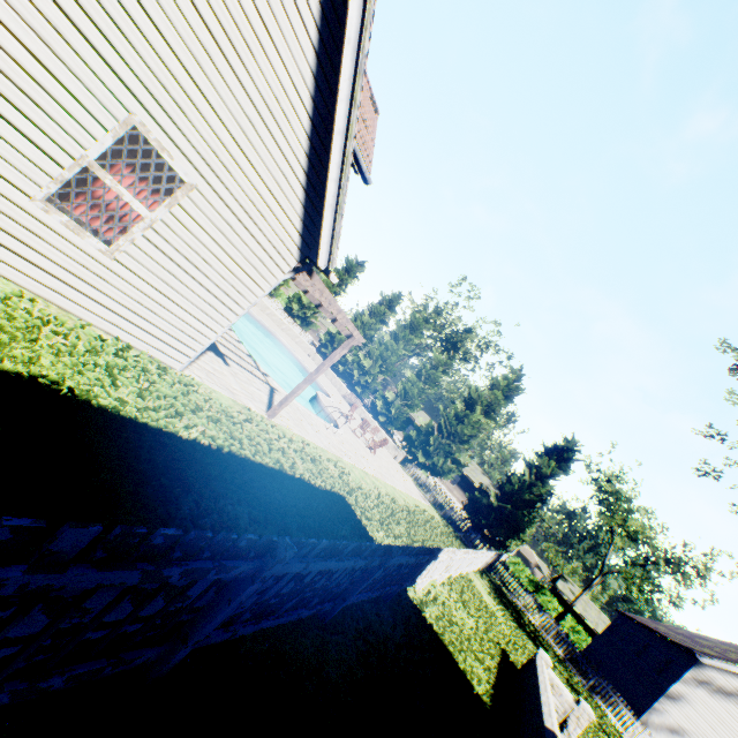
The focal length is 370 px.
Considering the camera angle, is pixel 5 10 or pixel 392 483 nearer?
pixel 5 10

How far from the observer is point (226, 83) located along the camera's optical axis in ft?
15.3

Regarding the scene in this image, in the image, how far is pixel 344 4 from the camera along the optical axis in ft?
16.0

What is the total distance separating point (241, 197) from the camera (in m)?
5.62

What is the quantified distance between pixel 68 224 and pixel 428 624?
9396 mm

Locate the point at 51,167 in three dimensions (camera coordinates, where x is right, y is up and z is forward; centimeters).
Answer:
(-362, 229, 420)

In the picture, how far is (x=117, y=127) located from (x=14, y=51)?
92 cm

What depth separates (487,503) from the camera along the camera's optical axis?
98.2ft

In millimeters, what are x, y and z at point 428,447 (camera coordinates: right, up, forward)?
(5029, -6689, 31250)

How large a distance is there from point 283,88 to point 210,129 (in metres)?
1.16

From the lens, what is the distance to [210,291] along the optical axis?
625 cm

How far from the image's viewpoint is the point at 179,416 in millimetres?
5301

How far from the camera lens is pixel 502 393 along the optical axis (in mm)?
32562

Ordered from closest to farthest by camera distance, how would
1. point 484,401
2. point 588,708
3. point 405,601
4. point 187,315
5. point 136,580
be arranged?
1. point 136,580
2. point 187,315
3. point 405,601
4. point 588,708
5. point 484,401

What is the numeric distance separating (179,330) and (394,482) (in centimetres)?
1593

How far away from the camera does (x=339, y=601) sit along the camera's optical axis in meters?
4.73

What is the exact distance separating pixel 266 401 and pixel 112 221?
6.19 meters

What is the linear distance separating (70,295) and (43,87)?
7.92ft

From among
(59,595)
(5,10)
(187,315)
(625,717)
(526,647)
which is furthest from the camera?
(625,717)

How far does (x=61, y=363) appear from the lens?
13.6 feet

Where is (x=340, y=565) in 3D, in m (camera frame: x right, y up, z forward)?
(-0.28, -1.96, 3.68)

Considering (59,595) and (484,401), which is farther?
(484,401)

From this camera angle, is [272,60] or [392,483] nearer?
[272,60]
